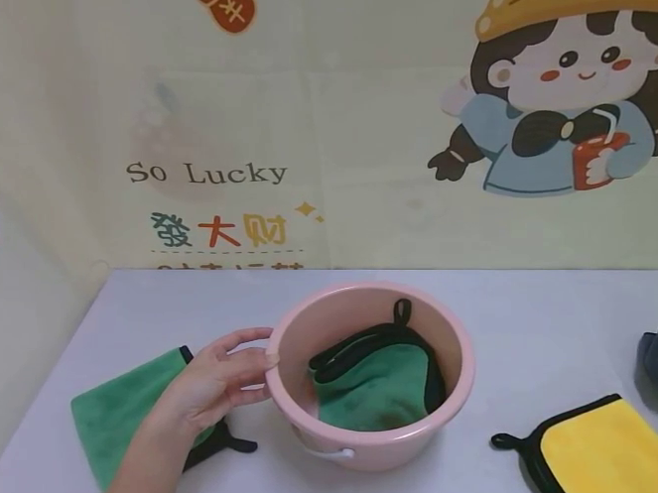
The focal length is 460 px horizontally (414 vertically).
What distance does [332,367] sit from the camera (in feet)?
1.639

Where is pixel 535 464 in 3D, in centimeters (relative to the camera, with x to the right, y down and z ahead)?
(21.4, 25.2, 44.8)

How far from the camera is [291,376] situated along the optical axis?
1.602 feet

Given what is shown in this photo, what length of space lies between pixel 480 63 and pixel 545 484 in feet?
1.604

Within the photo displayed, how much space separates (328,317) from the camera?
1.590ft

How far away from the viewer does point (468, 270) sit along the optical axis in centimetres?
71.7

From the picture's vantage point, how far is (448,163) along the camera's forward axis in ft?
1.914

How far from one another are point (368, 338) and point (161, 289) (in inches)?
14.73

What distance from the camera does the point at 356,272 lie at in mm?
722

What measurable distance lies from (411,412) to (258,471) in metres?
0.191

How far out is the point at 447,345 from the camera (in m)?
0.445

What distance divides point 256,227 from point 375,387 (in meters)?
0.317

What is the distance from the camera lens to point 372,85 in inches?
20.44

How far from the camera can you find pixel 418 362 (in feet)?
1.577

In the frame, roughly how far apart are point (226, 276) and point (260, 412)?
27.3 cm

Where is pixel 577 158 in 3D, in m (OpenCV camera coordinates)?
(0.305, -0.120, 0.558)

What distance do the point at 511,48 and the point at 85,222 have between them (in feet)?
1.941

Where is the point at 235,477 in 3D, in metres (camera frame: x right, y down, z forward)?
(-0.102, 0.279, 0.485)
